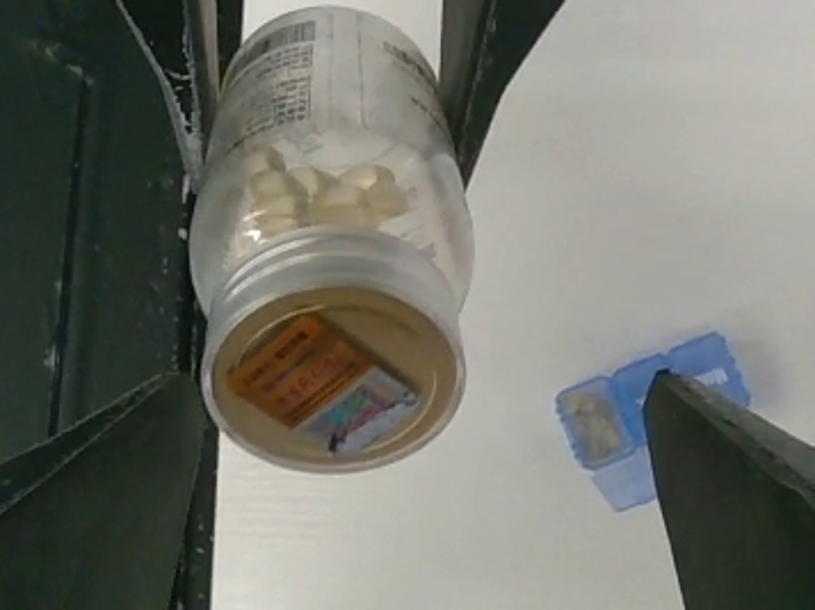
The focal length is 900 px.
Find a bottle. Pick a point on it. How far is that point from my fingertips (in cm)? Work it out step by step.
Where the fingertips would meet: pixel (421, 392), depth ~ 14.9 cm
Bottle: pixel (329, 229), depth ~ 13.5 cm
Ahead = object depth - fingertip depth = 13.5 - 14.9 = -1.4 cm
Right of the fingertips ~ -1.4 cm
Down from the fingertips ~ -2.6 cm
Total distance = sqrt(ahead**2 + right**2 + down**2) = sqrt((-1.4)**2 + (-1.4)**2 + (-2.6)**2) = 3.3 cm
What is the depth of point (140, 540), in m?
0.12
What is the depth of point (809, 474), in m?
0.10
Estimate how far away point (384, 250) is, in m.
0.13
